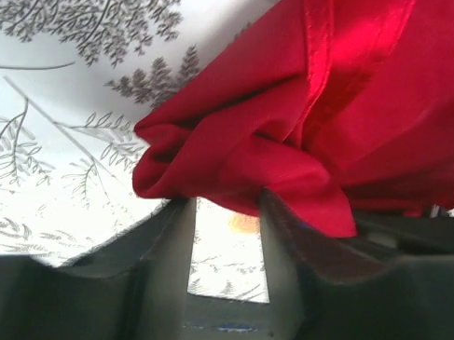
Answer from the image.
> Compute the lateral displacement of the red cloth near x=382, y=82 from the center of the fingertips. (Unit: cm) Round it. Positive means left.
-6
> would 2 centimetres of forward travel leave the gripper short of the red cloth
Yep.
